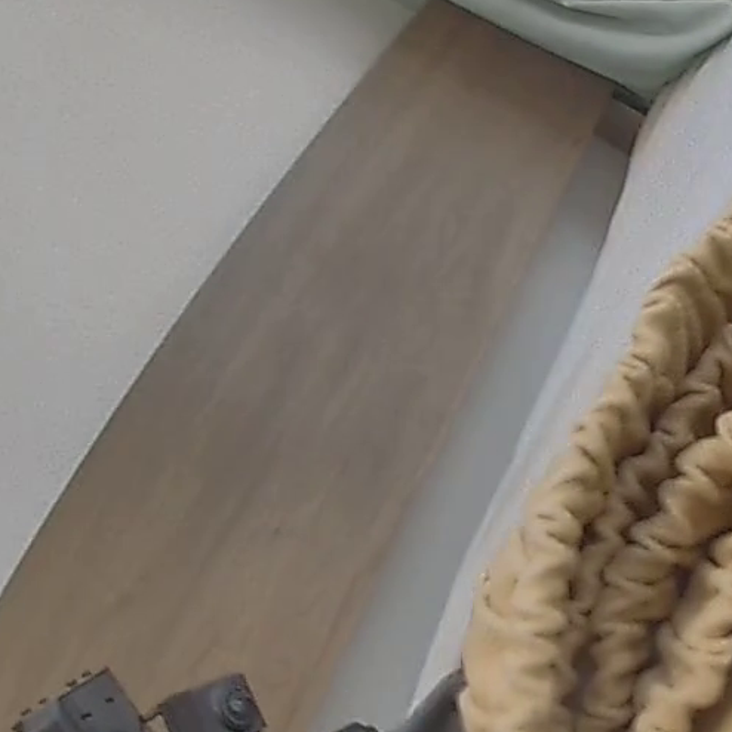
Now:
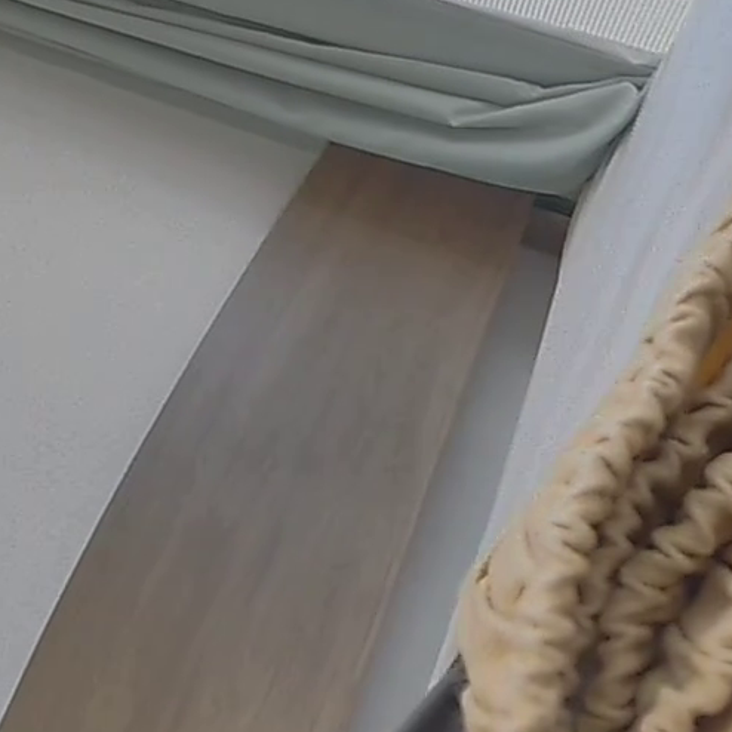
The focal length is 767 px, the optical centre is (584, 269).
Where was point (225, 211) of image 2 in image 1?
[324, 44]
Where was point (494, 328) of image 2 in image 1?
[565, 199]
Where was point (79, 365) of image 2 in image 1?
[172, 162]
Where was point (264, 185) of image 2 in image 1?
[365, 27]
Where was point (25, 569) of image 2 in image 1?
[103, 346]
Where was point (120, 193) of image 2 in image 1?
[224, 9]
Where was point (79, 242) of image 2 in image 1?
[180, 47]
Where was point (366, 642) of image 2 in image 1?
[426, 454]
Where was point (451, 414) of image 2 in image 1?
[520, 265]
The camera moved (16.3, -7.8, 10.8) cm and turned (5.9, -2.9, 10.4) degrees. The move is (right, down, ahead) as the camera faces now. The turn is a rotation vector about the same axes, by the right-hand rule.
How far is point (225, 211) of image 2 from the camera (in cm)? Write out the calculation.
Match in image 1: (324, 44)
Lens distortion: too large to triangulate
Depth ≈ 122.1 cm
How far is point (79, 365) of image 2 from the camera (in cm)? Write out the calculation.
Match in image 1: (172, 162)
Lens distortion: too large to triangulate
Depth ≈ 99.8 cm
